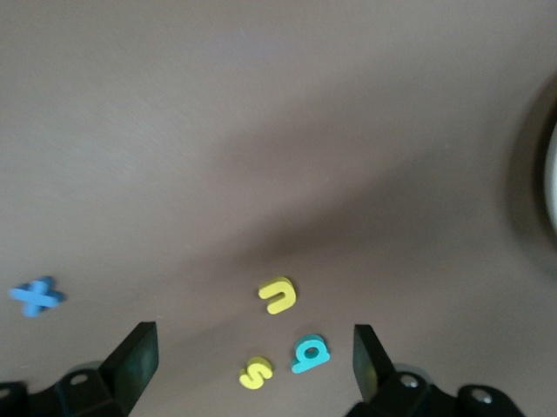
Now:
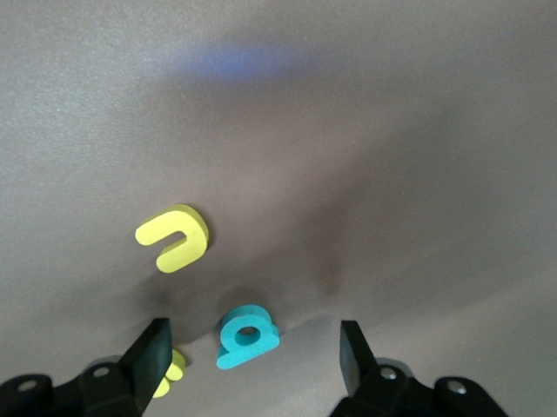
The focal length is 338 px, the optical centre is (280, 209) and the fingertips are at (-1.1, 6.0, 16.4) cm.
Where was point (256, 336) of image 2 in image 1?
[316, 353]
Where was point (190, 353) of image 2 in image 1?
[276, 362]
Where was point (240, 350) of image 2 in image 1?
[307, 361]
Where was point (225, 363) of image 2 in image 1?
[297, 369]
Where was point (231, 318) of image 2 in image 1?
[303, 341]
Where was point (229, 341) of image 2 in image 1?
[300, 356]
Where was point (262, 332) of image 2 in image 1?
[320, 350]
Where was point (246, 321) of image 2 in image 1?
[311, 344]
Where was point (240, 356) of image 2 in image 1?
[306, 365]
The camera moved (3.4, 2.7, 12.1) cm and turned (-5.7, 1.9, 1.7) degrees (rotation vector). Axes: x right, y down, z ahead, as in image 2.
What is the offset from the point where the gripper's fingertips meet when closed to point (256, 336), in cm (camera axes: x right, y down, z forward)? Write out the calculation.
Match in image 1: (316, 353)
Lens distortion: small
Without the rotation = (316, 353) rotated by (5.7, -1.9, -1.7) degrees = (307, 313)
Parallax in x = 307 − 256 = 51 px
Pixels from centre = 307 − 280 = 27 px
Depth = (focal length × move right − pixels from centre × move ahead) / parallax = (338 × 3.4 − 27 × 12.1) / 51 = (1149.2 − 326.7) / 51 = 822.5 / 51 = 16.1 cm
Right of the camera = (x − centre x) × depth / focal length = (256 − 280) × 16.1 / 338 = -1.1 cm
Down from the camera = (y − centre y) × depth / focal length = (336 − 209) × 16.1 / 338 = 6.0 cm
From the fingertips = (right, down, depth) − fingertips = (-1.1, 6.0, 16.1) − (-1.1, 6.0, 16.4) = (0.0, 0.0, -0.3) cm
Between the fingers? yes
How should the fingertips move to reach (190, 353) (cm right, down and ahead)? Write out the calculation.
Match in image 1: (276, 362)
Lens distortion: small
Without the rotation = (276, 362) rotated by (5.7, -1.9, -1.7) degrees = (269, 323)
Parallax in x = 269 − 190 = 79 px
Pixels from centre = 269 − 280 = -11 px
Depth = (focal length × move right − pixels from centre × move ahead) / parallax = (338 × 3.4 − (-11) × 12.1) / 79 = (1149.2 − (-133.1)) / 79 = 1282.3 / 79 = 16.2 cm
Right of the camera = (x − centre x) × depth / focal length = (190 − 280) × 16.2 / 338 = -4.3 cm
Down from the camera = (y − centre y) × depth / focal length = (353 − 209) × 16.2 / 338 = 6.9 cm
From the fingertips = (right, down, depth) − fingertips = (-4.3, 6.9, 16.2) − (-1.1, 6.0, 16.4) = (-3.2, 0.9, -0.2) cm
Between the fingers? maybe
